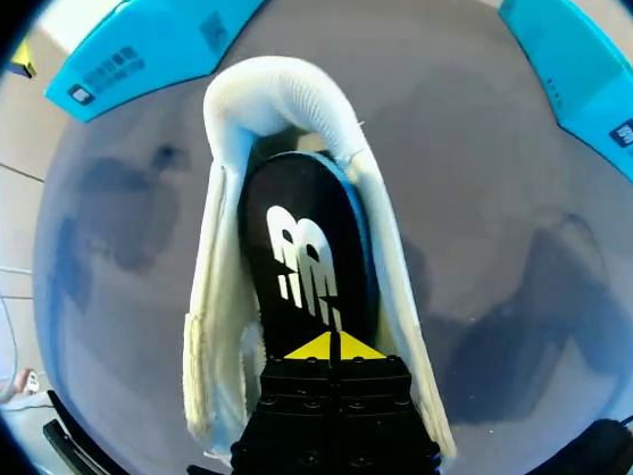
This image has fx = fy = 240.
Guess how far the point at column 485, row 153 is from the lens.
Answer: Roughly 15.6 centimeters.
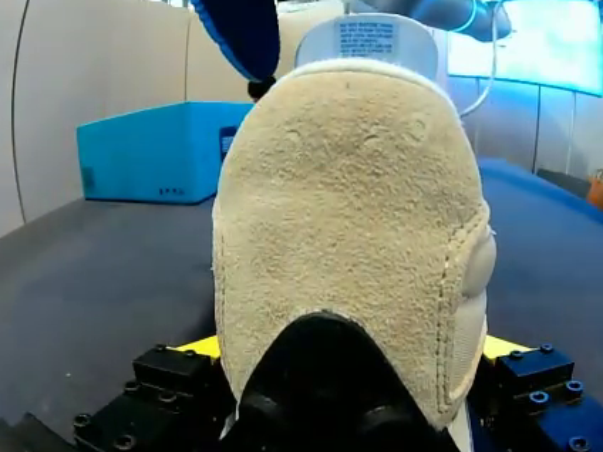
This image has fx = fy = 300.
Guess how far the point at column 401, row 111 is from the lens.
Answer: Roughly 5.9 centimeters.
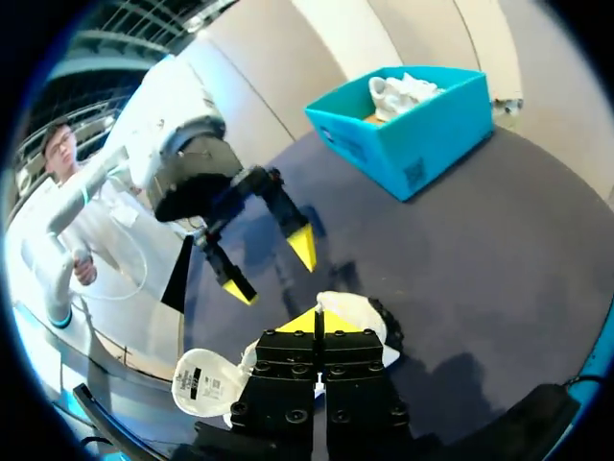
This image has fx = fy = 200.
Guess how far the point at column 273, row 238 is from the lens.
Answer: Roughly 44.1 centimeters.
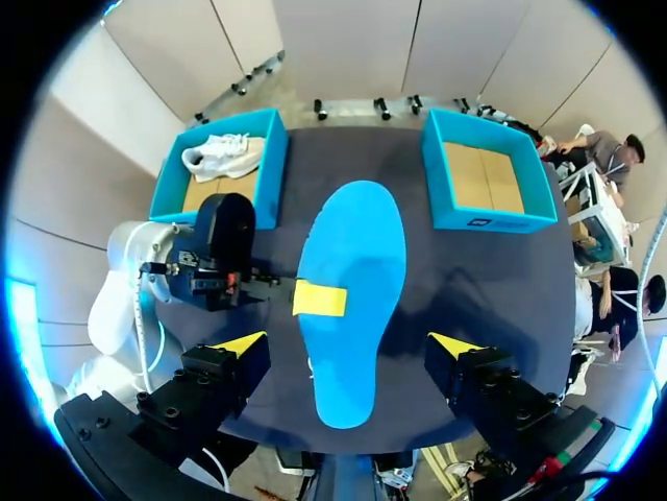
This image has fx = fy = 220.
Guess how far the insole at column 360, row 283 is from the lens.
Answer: Roughly 17.4 centimeters.
